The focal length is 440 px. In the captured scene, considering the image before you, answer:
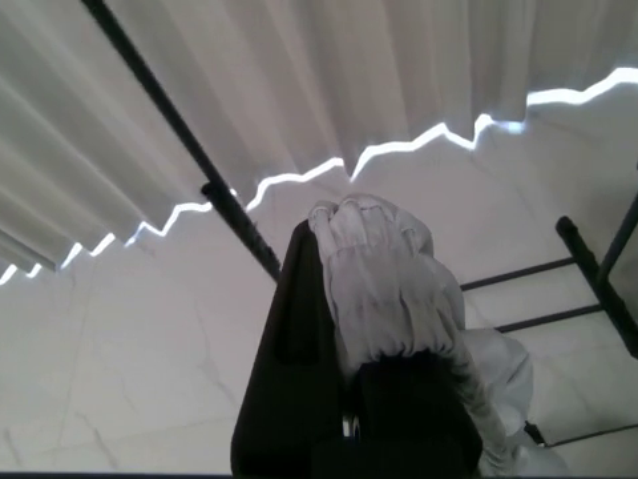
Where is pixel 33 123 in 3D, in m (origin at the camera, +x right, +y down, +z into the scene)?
(-0.867, -0.355, 1.242)

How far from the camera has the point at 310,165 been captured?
5.199 ft

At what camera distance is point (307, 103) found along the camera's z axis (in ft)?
4.479

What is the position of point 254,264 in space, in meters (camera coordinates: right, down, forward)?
(-0.222, 0.086, 1.475)

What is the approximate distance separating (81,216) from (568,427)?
167.4 cm

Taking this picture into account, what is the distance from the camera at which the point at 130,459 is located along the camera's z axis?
1232 millimetres

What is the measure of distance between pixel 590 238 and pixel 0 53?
1.668 meters

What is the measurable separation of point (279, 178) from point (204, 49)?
57.5 cm

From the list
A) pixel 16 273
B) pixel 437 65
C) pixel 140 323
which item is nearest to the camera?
pixel 437 65

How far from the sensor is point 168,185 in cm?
158.9

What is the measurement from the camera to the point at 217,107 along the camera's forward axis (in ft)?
4.355

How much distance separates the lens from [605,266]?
1071 millimetres

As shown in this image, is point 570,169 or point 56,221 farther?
point 56,221

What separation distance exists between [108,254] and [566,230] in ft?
5.277

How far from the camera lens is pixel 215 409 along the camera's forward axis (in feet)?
4.103

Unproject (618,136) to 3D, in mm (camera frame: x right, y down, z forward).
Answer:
(919, -317, 1362)

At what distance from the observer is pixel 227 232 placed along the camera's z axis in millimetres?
1582

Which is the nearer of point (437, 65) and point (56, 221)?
point (437, 65)

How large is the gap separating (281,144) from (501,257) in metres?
0.794

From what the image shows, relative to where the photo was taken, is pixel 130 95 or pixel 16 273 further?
pixel 16 273

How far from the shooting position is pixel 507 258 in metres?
1.252

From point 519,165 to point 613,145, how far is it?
26.9 centimetres

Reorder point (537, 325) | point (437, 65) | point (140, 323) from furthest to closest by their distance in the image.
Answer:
point (140, 323)
point (437, 65)
point (537, 325)
